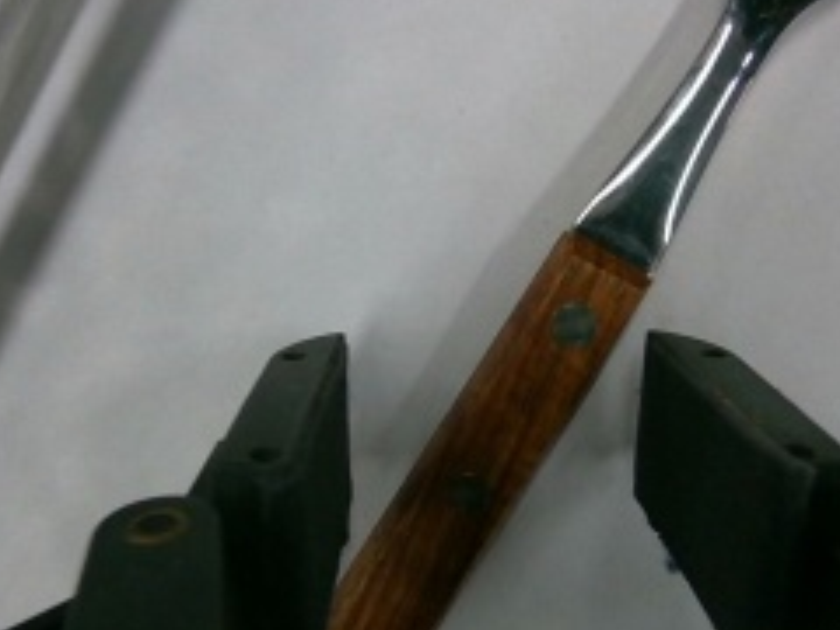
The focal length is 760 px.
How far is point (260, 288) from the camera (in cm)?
11.1
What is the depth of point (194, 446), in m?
0.12
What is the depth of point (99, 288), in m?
0.11
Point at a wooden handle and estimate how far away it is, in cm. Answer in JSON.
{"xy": [533, 376], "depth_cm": 10.1}
